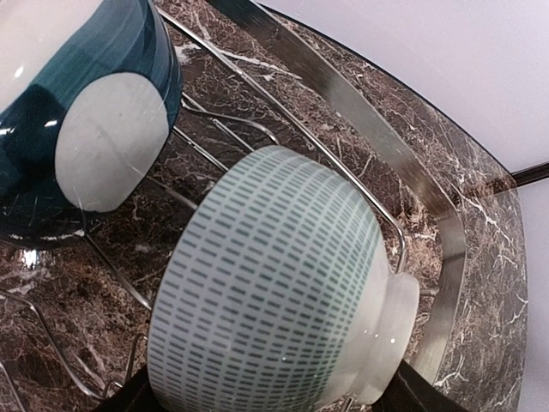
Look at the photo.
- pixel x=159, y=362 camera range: 64 millimeters
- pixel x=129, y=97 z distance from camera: 68 millimeters
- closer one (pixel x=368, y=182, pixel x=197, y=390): pixel x=197, y=390
